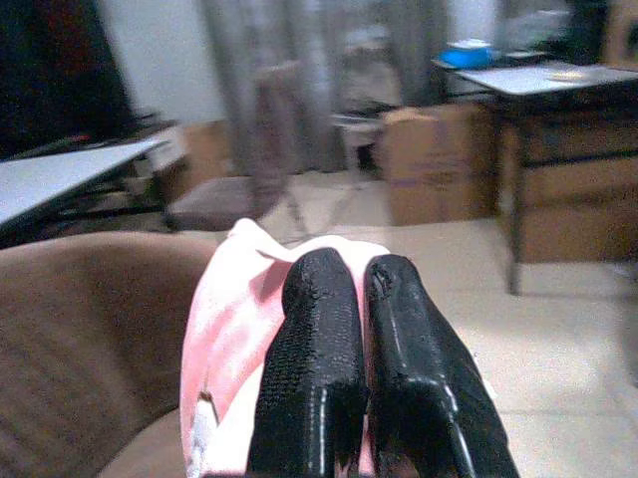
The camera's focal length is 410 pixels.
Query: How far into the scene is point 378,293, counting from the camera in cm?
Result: 7.8
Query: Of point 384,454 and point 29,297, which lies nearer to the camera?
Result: point 384,454
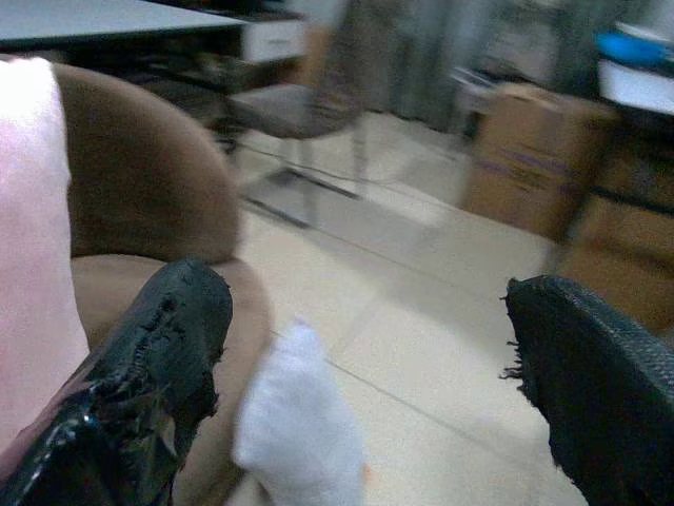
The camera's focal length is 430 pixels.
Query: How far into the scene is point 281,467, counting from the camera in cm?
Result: 60.8
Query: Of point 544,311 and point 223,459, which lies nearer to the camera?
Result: point 544,311
